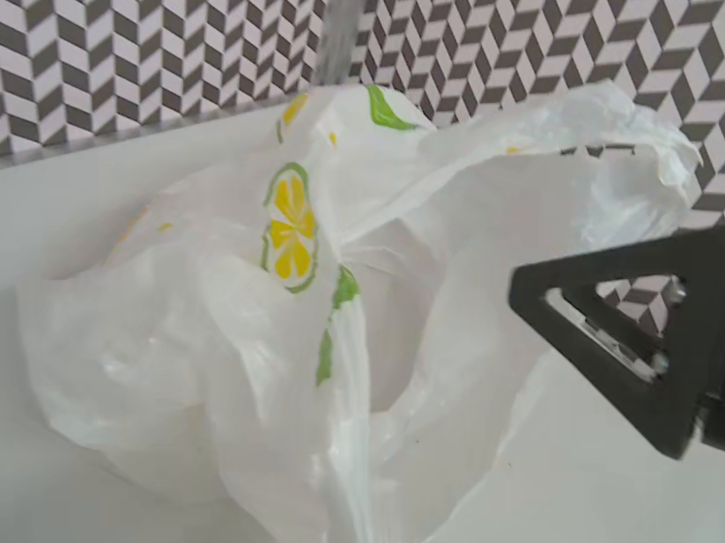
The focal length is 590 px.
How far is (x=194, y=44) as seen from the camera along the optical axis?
2.024 ft

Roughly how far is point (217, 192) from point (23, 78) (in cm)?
29.0

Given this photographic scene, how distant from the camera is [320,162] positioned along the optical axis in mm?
312

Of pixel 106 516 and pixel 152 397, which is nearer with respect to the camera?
pixel 152 397

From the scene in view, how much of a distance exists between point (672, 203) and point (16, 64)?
516 millimetres

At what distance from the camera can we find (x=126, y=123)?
612mm

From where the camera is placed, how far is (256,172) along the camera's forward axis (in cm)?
34.4

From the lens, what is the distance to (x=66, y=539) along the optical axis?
1.113 feet

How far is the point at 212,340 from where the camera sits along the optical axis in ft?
0.903

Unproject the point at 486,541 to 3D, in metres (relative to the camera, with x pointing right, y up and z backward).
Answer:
(0.089, -0.179, -0.414)

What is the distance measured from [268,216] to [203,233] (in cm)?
3.5

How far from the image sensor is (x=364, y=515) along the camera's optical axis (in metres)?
0.214

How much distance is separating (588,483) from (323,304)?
32.9 cm

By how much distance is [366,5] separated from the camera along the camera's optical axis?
2.369 ft

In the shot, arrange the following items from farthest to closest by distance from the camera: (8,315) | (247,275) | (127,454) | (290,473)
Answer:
(8,315) > (127,454) > (247,275) > (290,473)

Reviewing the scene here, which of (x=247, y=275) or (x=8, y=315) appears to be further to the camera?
(x=8, y=315)

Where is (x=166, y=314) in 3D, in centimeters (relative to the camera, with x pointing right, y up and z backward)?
(-9.2, -2.0, -28.2)

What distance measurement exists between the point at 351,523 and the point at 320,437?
30 millimetres

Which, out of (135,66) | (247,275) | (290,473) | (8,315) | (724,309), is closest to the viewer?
(724,309)

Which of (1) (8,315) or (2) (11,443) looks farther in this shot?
(1) (8,315)

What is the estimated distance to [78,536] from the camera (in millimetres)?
343

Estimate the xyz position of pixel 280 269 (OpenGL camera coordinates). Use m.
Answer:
(-0.039, 0.000, -0.295)

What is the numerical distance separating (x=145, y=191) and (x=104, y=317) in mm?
268
